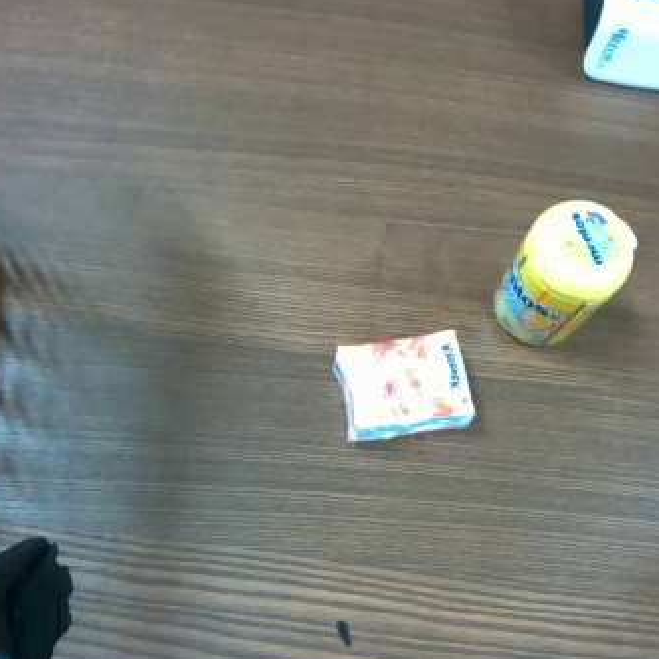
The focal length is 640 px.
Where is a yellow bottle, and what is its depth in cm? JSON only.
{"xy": [568, 272], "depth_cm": 33.4}
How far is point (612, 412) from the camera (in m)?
0.40
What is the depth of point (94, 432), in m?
0.36
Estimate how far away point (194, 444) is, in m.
0.37
